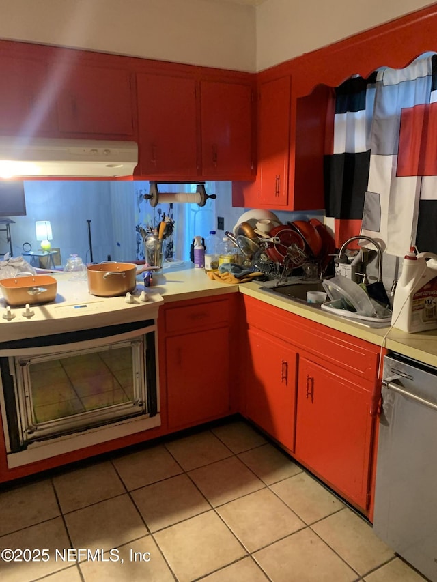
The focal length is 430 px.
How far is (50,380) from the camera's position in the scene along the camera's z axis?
2.05 meters

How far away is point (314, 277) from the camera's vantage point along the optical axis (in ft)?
8.16

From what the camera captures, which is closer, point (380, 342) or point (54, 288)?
point (380, 342)

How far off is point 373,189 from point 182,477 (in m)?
1.75

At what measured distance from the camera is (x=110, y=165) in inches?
82.1

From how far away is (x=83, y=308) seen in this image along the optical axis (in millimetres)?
2018

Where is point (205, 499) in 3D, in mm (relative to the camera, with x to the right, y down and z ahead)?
(-59, 976, 2025)

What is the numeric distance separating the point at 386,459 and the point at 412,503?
161mm

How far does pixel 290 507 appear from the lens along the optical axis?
1.97 metres

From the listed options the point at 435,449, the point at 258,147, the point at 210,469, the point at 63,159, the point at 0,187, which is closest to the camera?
the point at 435,449

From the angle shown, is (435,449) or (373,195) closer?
(435,449)

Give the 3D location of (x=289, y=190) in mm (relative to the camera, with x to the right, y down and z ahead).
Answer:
(409, -575, 2475)

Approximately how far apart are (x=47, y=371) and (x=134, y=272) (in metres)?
0.64

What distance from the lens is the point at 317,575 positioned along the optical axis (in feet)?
5.32

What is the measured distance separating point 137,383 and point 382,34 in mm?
1989

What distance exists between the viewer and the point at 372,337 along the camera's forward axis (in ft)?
5.41

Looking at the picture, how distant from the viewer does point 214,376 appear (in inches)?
98.9

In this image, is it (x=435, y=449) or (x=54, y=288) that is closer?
(x=435, y=449)

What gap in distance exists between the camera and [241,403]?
2.62m

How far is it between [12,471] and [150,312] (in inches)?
38.9

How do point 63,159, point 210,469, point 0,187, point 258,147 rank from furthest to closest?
point 0,187, point 258,147, point 210,469, point 63,159

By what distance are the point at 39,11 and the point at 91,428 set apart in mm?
2016

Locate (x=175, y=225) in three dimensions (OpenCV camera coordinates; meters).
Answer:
(-0.37, -0.56, 3.72)
